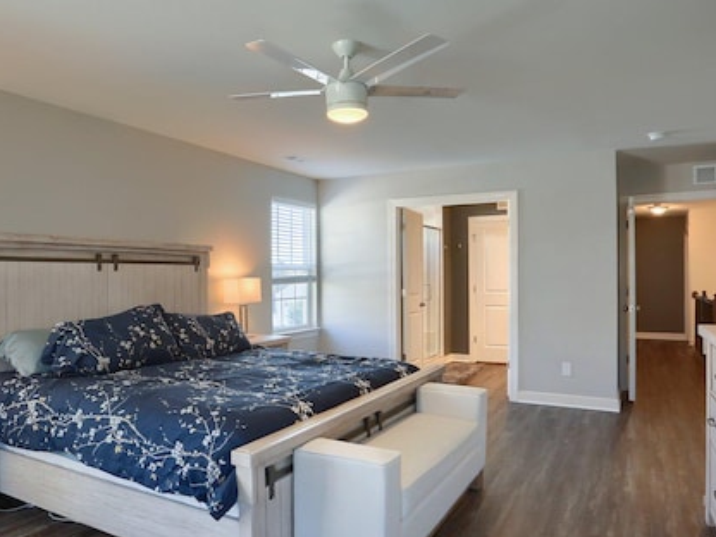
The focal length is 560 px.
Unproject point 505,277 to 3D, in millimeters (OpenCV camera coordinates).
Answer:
(2059, 134, 8125)

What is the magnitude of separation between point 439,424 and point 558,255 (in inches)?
122

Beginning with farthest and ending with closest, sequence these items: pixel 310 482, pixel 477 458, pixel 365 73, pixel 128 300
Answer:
1. pixel 128 300
2. pixel 477 458
3. pixel 365 73
4. pixel 310 482

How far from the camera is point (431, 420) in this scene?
126 inches

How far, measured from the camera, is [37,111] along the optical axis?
12.0 feet

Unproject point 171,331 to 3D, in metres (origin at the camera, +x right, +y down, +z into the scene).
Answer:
(-1.32, 0.44, 3.90)

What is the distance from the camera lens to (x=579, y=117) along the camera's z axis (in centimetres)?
432

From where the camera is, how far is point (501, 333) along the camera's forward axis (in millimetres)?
8151

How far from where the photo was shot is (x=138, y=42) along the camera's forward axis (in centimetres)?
276

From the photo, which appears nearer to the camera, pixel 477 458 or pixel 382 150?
pixel 477 458

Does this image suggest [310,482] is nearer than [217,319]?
Yes

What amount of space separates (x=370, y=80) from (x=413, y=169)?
11.7 feet

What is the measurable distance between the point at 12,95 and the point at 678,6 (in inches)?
148

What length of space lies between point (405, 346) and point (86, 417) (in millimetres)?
4412

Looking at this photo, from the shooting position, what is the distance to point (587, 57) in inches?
122

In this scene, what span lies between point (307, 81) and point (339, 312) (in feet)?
12.2

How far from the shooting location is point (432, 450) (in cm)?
275

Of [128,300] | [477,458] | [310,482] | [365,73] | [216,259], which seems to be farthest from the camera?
[216,259]

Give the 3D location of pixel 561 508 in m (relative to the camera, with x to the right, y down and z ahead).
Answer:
(1.13, 1.34, 3.23)

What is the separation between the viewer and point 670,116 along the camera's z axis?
4.31 m

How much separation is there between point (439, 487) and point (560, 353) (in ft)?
11.1

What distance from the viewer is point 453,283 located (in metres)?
8.59

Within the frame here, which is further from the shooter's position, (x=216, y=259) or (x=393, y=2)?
(x=216, y=259)
